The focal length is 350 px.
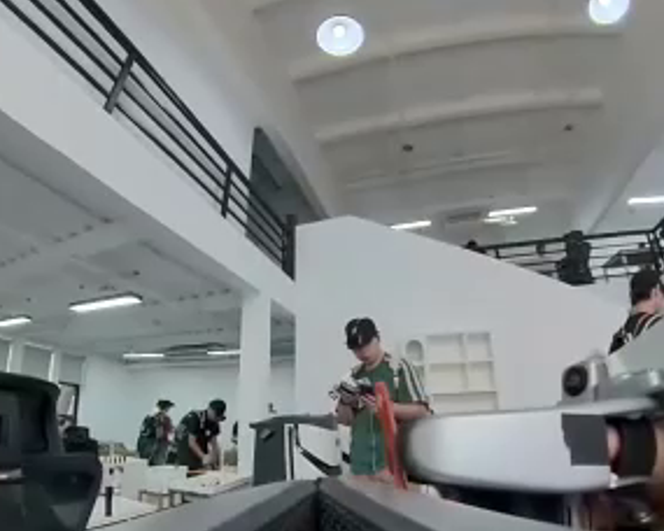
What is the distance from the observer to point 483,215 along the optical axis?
22.743 ft

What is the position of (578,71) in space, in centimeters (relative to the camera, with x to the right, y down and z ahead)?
(357.4, -294.6, 435.6)

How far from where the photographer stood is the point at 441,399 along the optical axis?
3293 mm

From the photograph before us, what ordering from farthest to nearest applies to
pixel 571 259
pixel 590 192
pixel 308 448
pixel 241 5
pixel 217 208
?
pixel 590 192 > pixel 571 259 > pixel 241 5 > pixel 217 208 > pixel 308 448

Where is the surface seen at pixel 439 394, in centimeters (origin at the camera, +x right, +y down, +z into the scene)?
(110.3, 129.1, 332.1)

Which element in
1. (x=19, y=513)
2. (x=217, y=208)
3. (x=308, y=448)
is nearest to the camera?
(x=19, y=513)

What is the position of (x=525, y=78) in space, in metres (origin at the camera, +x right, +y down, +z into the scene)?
(2.793, -2.799, 4.607)

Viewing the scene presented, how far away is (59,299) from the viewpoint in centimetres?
375.7

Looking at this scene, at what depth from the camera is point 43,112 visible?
1.431 meters

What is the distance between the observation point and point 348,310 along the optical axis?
157.05 inches

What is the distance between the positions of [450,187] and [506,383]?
428.8 centimetres

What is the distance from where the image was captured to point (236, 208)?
3.656 meters

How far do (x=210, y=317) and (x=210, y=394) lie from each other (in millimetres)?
1286

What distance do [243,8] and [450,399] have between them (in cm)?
512.7

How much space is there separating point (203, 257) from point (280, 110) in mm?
2862

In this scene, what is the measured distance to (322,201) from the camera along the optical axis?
233.81 inches

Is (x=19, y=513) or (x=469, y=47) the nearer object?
(x=19, y=513)

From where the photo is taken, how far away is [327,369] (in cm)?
375.5

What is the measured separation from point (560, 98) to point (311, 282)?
4.700m

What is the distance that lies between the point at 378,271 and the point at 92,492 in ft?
12.273

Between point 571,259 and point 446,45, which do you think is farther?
point 571,259

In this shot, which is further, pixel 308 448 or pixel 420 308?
pixel 420 308

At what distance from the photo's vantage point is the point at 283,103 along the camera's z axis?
4.754 metres
